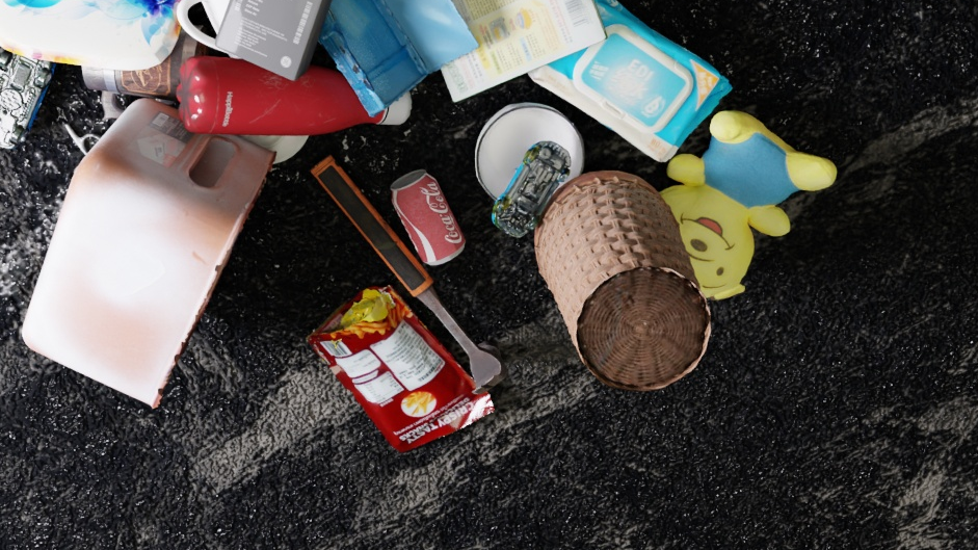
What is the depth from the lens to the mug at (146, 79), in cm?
97.0
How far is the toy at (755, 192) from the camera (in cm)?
103.9
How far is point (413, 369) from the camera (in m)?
1.067
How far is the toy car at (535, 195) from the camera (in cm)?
97.7
